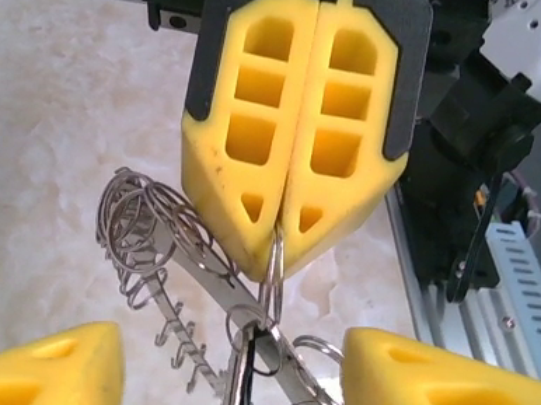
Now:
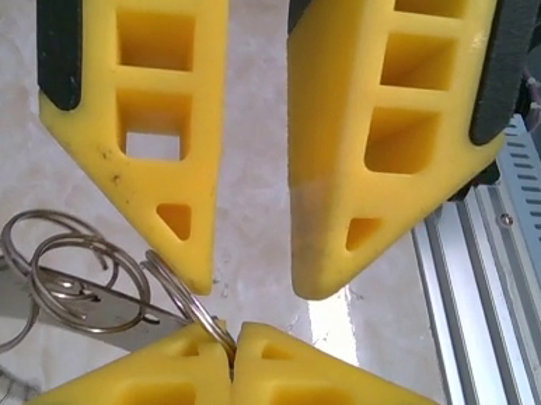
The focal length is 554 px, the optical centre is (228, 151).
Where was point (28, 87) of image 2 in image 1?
[59, 185]
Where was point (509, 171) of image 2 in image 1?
[509, 276]
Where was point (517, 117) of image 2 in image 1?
[515, 223]
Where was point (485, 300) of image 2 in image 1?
hidden
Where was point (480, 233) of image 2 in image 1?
[482, 335]
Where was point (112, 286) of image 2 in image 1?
hidden
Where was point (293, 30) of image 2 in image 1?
moved
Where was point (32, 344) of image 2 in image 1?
out of view
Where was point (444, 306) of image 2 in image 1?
out of view
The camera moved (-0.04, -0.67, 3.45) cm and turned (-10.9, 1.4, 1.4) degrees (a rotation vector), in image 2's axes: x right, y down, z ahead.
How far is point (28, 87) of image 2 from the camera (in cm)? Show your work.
In image 1: (59, 185)
Lens distortion: small
Without the rotation = (59, 185) rotated by (10.9, -1.4, -1.4) degrees = (43, 83)
Shift in x = 43 - 28 = 15 px
Pixels from centre = 43 - 228 = -185 px
Depth = (focal length * move right - pixels from centre * move ahead) / shift = (554 * (-0.04) - (-185) * 3.45) / 15 = (-22.16 - (-638.25)) / 15 = 616.09 / 15 = 41.1 cm
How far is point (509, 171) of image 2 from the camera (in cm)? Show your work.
In image 1: (509, 276)
Lens distortion: small
Without the rotation = (509, 276) rotated by (10.9, -1.4, -1.4) degrees = (488, 161)
Shift in x = 488 - 509 = -21 px
Pixels from centre = 488 - 228 = 260 px
Depth = (focal length * move right - pixels from centre * move ahead) / shift = (554 * (-0.04) - 260 * 3.45) / (-21) = (-22.16 - 897) / (-21) = -919.16 / (-21) = 43.8 cm
